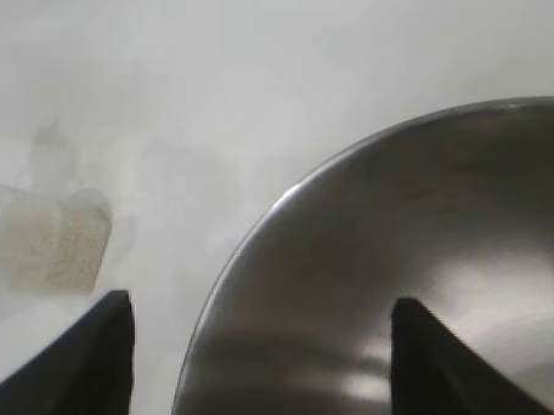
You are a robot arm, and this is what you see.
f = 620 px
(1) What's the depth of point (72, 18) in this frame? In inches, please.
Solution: 18.8 in.
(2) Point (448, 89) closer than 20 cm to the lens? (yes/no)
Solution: no
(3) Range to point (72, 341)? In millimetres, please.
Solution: 99 mm, roughly.
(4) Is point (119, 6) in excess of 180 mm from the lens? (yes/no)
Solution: yes
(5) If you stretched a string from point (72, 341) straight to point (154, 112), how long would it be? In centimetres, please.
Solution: Around 30.5 cm, point to point.
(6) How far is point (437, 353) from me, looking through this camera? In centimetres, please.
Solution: 9.9 cm or so.
